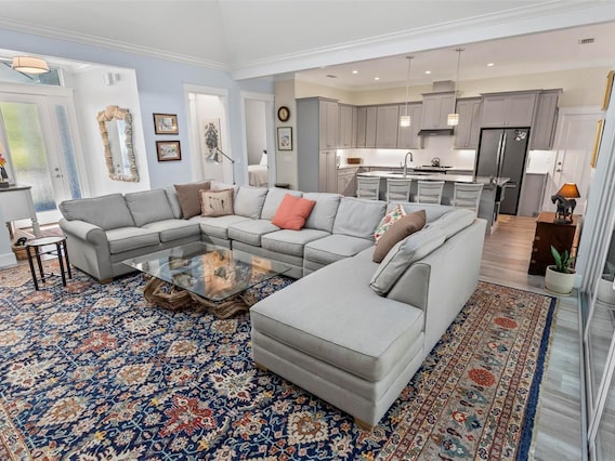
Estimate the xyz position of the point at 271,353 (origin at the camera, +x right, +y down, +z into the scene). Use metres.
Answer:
(-0.23, 0.77, 2.12)

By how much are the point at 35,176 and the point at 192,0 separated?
431 cm

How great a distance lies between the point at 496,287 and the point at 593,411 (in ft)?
6.28

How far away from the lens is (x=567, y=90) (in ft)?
21.5

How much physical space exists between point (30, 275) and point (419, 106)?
8231mm

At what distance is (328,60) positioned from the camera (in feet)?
17.2

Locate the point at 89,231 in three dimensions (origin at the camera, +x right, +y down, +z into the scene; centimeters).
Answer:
(-226, 1, 352)

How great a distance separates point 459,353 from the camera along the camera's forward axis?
8.06 feet

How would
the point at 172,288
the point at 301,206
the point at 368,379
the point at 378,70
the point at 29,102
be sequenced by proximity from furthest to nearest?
1. the point at 378,70
2. the point at 29,102
3. the point at 301,206
4. the point at 172,288
5. the point at 368,379

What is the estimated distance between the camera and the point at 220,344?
2.60 m

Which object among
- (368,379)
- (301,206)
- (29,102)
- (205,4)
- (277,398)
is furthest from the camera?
(29,102)

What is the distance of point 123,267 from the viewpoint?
3815 mm

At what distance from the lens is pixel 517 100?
6.70m

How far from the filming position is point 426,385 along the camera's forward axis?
2.13 metres

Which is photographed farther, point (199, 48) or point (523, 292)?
point (199, 48)

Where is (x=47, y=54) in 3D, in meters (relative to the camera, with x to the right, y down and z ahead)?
(-3.38, -2.28, 4.41)

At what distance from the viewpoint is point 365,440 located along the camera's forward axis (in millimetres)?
1742

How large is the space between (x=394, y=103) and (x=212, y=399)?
331 inches

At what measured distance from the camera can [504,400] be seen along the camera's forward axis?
2.01 metres

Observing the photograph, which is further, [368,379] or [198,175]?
[198,175]

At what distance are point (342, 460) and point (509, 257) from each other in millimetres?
3887

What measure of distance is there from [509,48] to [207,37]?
16.2ft

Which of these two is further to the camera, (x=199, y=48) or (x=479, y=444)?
(x=199, y=48)
